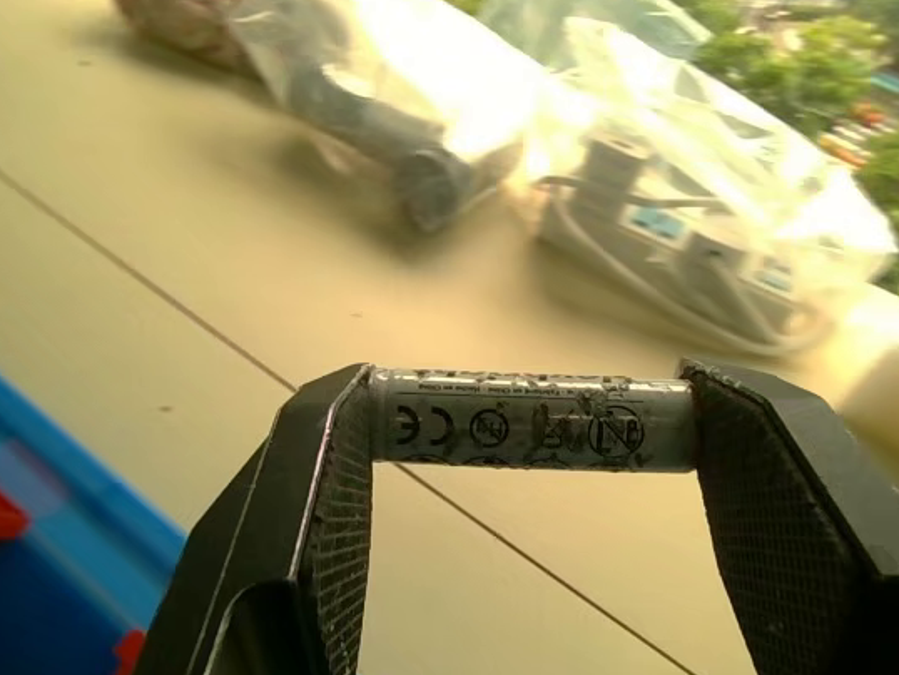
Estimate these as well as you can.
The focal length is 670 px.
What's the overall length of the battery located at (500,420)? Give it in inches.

1.8 inches

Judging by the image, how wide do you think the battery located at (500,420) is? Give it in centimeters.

1.3 centimeters

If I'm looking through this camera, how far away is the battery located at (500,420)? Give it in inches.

3.7 inches

